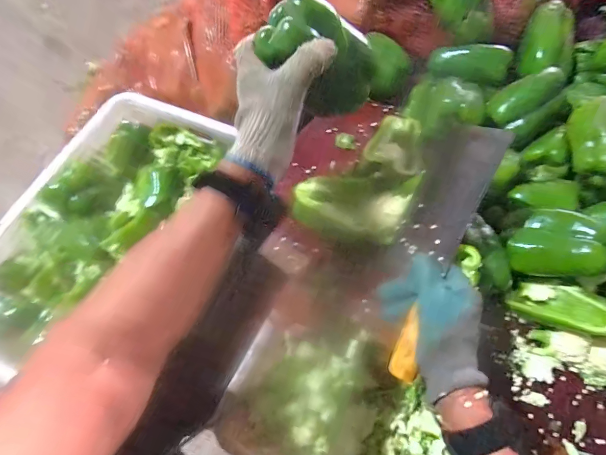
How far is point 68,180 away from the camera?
2.065ft

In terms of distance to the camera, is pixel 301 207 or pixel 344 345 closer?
pixel 301 207

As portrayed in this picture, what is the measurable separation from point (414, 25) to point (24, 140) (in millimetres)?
1247

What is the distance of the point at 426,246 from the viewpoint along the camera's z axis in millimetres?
361

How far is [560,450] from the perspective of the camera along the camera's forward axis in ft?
1.096

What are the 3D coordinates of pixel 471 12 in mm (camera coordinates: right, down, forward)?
(239, -304, 473)

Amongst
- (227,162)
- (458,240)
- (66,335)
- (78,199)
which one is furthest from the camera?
(78,199)

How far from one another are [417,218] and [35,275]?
24.40 inches

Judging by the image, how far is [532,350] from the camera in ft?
1.218

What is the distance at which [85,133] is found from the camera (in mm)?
714

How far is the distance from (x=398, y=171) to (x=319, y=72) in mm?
168

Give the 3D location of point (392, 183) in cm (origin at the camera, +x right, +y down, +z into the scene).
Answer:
(11.6, -5.6, 42.8)

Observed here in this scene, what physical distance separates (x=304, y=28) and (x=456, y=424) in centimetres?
37.7

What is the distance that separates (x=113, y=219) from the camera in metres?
0.576

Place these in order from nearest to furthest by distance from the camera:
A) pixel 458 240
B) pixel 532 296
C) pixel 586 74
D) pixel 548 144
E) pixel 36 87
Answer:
pixel 458 240 < pixel 532 296 < pixel 548 144 < pixel 586 74 < pixel 36 87

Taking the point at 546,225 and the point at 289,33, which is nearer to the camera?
the point at 289,33

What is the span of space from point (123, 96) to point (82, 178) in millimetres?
207

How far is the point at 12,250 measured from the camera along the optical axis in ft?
2.156

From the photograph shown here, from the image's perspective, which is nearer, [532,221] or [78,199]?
[532,221]

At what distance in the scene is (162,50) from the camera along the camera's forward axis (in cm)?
80.5

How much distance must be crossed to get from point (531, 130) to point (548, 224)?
13.4 centimetres

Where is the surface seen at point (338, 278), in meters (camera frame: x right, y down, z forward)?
(0.060, 0.083, 0.550)

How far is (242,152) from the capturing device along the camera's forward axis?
1.015 feet
